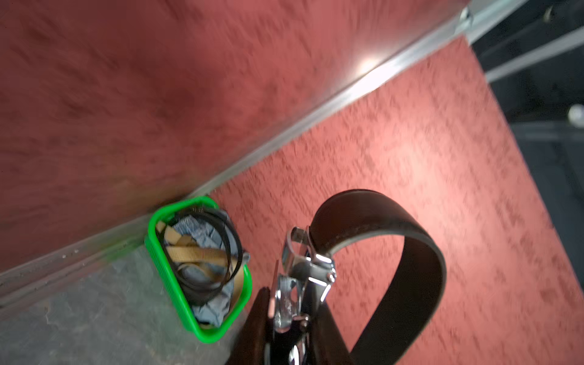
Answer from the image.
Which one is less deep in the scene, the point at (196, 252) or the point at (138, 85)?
point at (138, 85)

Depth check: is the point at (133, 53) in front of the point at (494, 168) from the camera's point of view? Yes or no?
Yes

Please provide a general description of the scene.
A dark, curved strap extends from the metallic hardware at the bottom centre of the view, in front of reddish panels. Below and to the left, a bright green container on a grey surface holds a coiled dark strap, tan pieces and bluish-grey fabric. A dark, glossy area is visible in the upper right corner.

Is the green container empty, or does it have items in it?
The green container has items in it.

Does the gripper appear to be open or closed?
The gripper appears to be closed.

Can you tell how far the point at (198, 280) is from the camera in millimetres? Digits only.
594

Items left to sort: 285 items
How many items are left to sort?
There are 285 items left to sort.

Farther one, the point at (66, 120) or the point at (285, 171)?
point at (285, 171)

